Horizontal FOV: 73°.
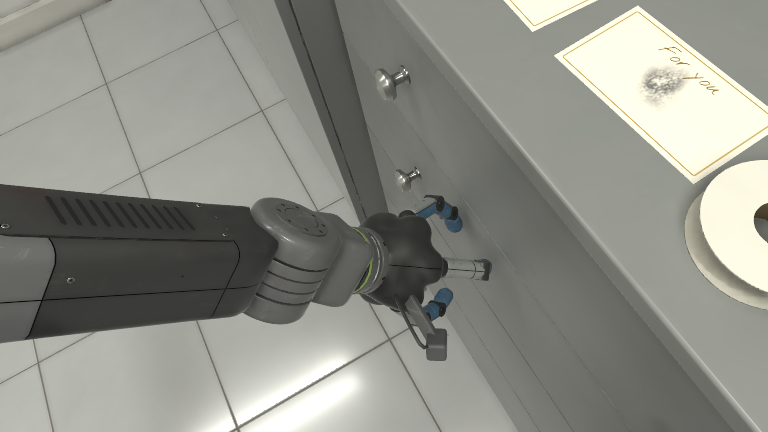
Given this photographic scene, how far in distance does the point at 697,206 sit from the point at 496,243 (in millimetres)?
247

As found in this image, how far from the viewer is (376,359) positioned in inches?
48.50

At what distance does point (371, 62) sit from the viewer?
634mm

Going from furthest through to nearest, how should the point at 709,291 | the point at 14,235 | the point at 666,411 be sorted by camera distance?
the point at 666,411 → the point at 709,291 → the point at 14,235

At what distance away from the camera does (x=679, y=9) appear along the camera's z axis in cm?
37.3

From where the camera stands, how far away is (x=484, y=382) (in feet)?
3.876

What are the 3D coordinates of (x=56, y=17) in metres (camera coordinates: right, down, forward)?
(-1.161, -0.703, 1.853)

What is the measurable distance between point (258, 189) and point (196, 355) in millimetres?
471

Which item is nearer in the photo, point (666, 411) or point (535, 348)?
point (666, 411)

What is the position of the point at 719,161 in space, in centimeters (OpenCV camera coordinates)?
(20.4, -3.3, 31.8)

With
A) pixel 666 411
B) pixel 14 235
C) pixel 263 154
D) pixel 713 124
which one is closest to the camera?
pixel 14 235

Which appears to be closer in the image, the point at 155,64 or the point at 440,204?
the point at 440,204

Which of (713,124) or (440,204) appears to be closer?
(713,124)

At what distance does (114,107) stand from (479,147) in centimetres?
157.9

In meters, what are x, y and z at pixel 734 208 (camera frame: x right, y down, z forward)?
(0.189, -0.004, 0.282)

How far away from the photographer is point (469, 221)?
0.591 m

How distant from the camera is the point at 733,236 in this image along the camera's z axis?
10.84 inches

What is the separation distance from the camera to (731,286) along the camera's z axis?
0.285 meters

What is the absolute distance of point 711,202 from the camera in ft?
0.934

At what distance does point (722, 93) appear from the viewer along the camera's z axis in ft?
1.110

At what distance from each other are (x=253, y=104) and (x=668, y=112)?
4.687 feet

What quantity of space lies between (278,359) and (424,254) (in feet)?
2.933

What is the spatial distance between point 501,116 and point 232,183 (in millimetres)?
1252
